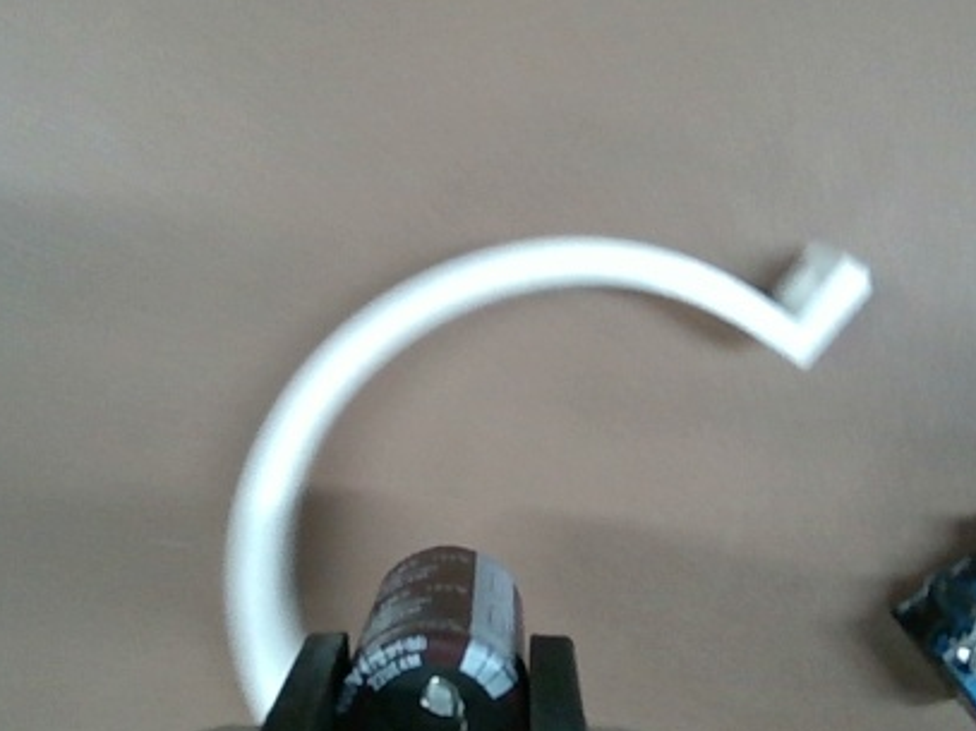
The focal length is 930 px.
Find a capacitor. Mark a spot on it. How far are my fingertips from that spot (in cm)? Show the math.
Where the fingertips would meet: at (436, 723), depth: about 16.4 cm
Capacitor: at (435, 686), depth: about 14.2 cm
Ahead = object depth - fingertip depth = 14.2 - 16.4 = -2.2 cm
Right of the fingertips: about 0.1 cm
Down from the fingertips: about -1.4 cm
Distance = sqrt(ahead^2 + right^2 + down^2) = sqrt((-2.2)^2 + 0.1^2 + (-1.4)^2) = 2.6 cm
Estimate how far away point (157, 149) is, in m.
0.223
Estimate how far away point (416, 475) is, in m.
0.235
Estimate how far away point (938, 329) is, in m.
0.237
